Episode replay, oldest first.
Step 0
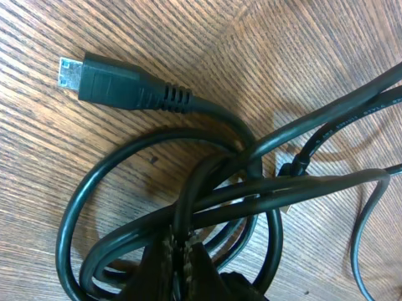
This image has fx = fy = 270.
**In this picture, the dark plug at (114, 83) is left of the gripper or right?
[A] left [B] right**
A

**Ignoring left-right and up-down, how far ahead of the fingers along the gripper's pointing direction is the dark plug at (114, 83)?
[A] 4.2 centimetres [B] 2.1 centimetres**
B

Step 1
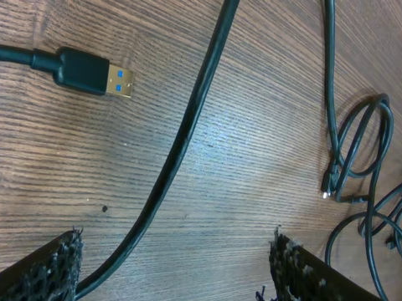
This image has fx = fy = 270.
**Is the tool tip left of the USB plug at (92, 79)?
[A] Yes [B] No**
B

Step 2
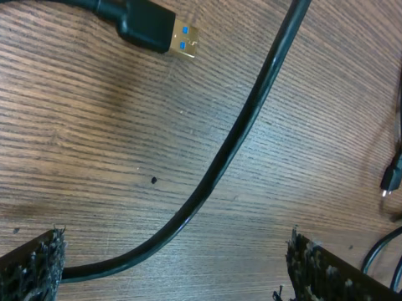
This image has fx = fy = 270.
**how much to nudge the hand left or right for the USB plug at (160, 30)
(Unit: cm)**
left 0.6 centimetres

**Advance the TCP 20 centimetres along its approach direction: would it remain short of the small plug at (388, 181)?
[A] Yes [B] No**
B

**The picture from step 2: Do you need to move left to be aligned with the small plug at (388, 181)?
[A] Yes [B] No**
B

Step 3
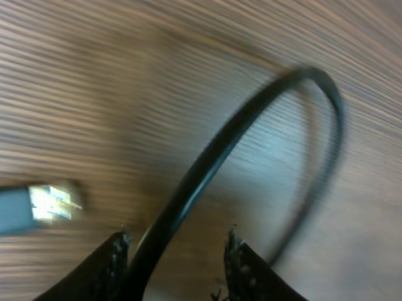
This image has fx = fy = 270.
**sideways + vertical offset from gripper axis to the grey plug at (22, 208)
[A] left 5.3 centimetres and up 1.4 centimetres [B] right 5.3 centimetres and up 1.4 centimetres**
A

